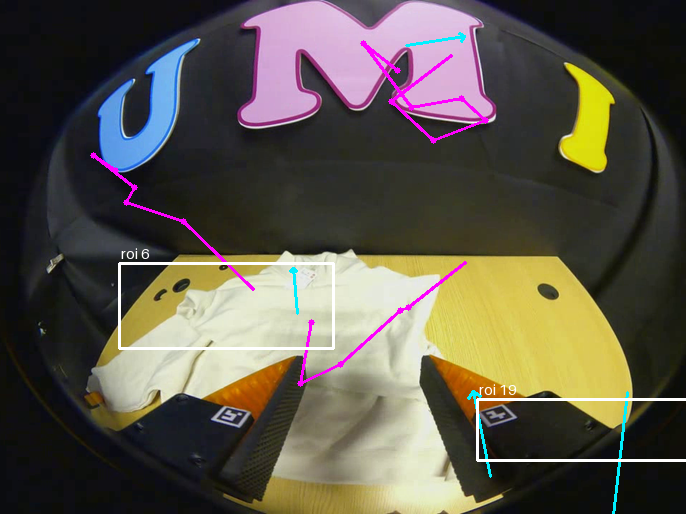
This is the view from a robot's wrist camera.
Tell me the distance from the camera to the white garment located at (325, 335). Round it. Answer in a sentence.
Along the camera's viewing axis, the white garment located at (325, 335) is 32 centimeters out.
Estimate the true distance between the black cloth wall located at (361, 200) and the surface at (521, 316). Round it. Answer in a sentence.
The estimated distance from the surface at (521, 316) to the black cloth wall located at (361, 200) is 36 centimeters.
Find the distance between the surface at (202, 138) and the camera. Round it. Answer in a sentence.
The estimated depth of the surface at (202, 138) from the camera is 28 centimeters.
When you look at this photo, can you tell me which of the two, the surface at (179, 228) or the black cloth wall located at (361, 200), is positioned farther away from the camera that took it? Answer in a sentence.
Checking the surface at (179, 228) against the black cloth wall located at (361, 200), the farther from the camera turns out to be the surface at (179, 228).
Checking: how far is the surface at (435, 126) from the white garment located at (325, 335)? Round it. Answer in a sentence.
As the crow flies, the surface at (435, 126) to the white garment located at (325, 335) is 38 centimeters.
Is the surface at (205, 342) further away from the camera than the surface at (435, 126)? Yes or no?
yes
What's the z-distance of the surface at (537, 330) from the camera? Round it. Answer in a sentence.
From the viewpoint of this photo, the surface at (537, 330) is 26 centimeters away.
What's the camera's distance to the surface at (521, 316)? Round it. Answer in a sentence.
The distance between the lens and the surface at (521, 316) is 29 centimeters.
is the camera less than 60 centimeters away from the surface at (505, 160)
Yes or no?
yes
